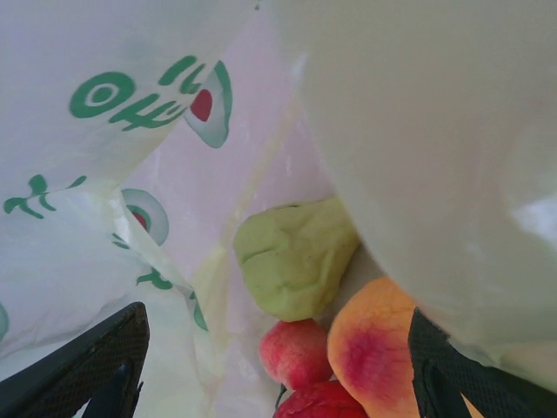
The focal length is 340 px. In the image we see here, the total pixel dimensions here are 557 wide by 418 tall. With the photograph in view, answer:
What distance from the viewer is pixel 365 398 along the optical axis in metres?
0.135

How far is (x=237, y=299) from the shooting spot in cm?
25.1

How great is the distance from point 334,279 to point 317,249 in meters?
0.020

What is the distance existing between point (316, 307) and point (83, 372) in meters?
0.132

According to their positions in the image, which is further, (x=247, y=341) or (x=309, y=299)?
(x=247, y=341)

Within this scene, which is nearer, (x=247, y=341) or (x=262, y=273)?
(x=262, y=273)

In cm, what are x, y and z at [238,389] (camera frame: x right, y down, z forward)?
(-2.7, 13.1, 24.4)

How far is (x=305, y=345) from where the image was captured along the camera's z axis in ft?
0.585

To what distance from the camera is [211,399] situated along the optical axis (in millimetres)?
264

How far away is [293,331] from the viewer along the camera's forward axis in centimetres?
18.5

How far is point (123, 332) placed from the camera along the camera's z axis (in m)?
0.076

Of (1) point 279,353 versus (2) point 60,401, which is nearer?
(2) point 60,401

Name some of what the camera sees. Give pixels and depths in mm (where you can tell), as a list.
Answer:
- pale green fruit (295, 258): 176 mm
- pink fruit (293, 352): 177 mm
- peach (372, 347)
- red fruit (322, 406): 147 mm

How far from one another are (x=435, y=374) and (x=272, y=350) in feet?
0.390

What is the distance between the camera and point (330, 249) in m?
0.178

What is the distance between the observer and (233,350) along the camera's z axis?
251 mm

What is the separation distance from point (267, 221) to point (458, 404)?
0.406 ft

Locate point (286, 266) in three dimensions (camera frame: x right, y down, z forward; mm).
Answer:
(5, 30, 176)
